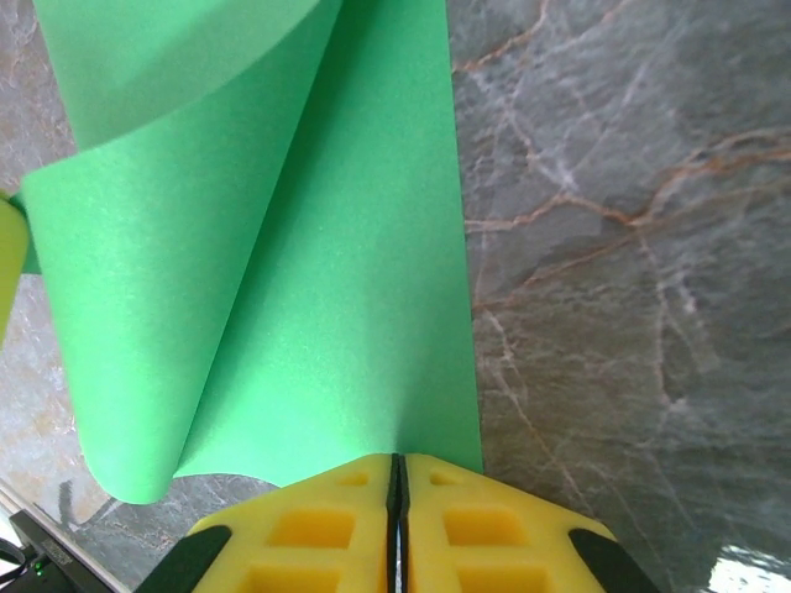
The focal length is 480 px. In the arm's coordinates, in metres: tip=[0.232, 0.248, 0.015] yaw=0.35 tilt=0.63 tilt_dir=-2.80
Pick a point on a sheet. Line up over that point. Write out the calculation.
Sheet: at (310, 310)
Spot straight below the gripper: (402, 474)
Gap right in the image ≈ -0.018 m
Gap up in the image ≈ 0.031 m
Image right, in the arm's axes = (cos(yaw), sin(yaw)) = (cos(0.35), sin(0.35)) = (0.939, 0.343)
Image up, in the arm's axes = (-sin(yaw), cos(yaw)) = (-0.343, 0.939)
Move = gap right × image right + gap up × image up = -0.018 × (0.939, 0.343) + 0.031 × (-0.343, 0.939) = (-0.028, 0.023) m
Target = tip + move = (0.232, 0.248) + (-0.028, 0.023) = (0.204, 0.271) m
Length of the move = √((-0.028)² + 0.023²) = 0.036 m
Already lined up (within 0.02 m)? 0.036 ≥ 0.02, so no
